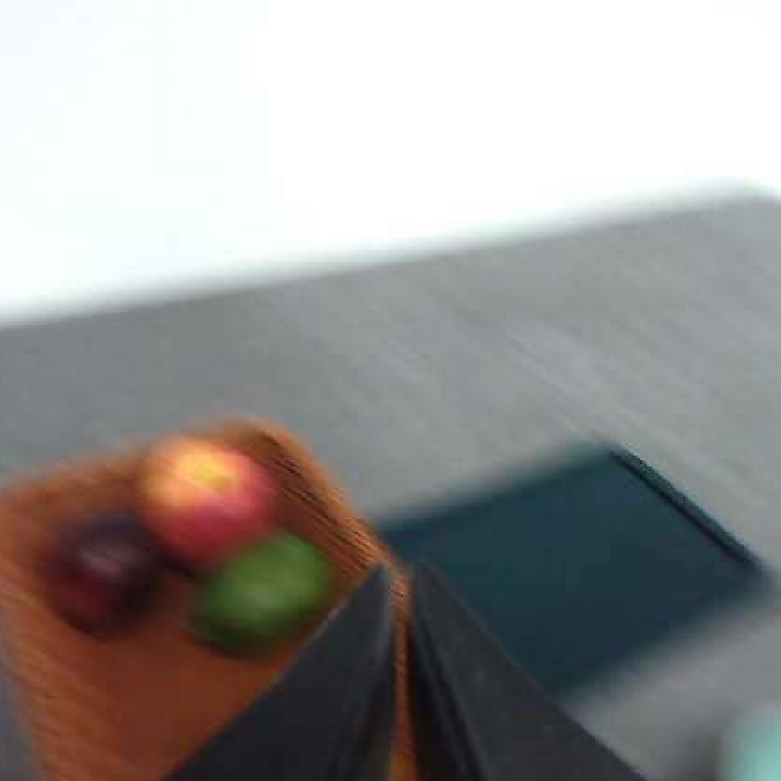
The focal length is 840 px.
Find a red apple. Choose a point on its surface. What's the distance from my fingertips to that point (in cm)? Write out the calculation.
Where the fingertips would meet: pixel (408, 587), depth: about 12.3 cm
Red apple: pixel (208, 499), depth: about 48.1 cm
Ahead = object depth - fingertip depth = 48.1 - 12.3 = 35.8 cm
Right of the fingertips: about -11.1 cm
Down from the fingertips: about 3.6 cm
Straight-line distance = sqrt(ahead^2 + right^2 + down^2) = sqrt(35.8^2 + (-11.1)^2 + 3.6^2) = 37.7 cm
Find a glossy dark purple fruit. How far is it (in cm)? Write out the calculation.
Location: (104, 564)
Opposite edges: (54, 604), (151, 539)
Size in the image = sqrt((151 - 54)^2 + (604 - 539)^2) = 117 px
Real size: about 6.1 cm
Distance = focal length * real size / size in the image = 840 * 6.1 / 117 = 43.8 cm
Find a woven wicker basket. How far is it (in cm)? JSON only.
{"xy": [117, 707], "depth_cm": 44.1}
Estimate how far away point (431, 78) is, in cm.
84.0
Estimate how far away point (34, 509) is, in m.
0.493
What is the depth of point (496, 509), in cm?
60.2
